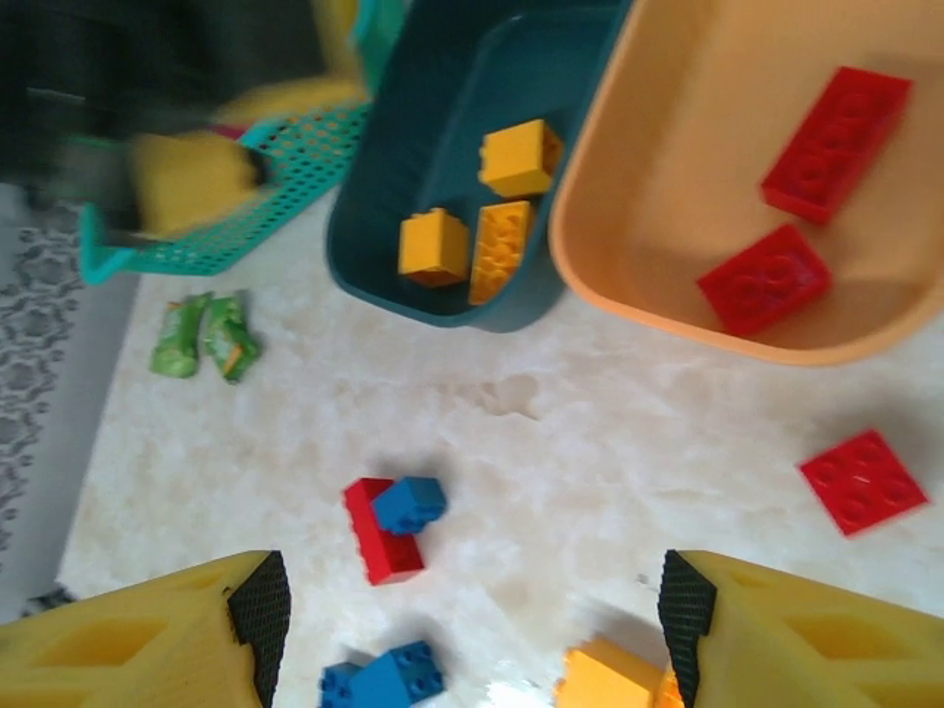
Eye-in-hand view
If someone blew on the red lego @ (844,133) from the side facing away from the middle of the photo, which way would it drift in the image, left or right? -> left
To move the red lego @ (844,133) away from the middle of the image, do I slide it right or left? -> right
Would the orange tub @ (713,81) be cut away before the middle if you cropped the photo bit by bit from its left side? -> no
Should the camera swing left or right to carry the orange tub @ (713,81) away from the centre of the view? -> left
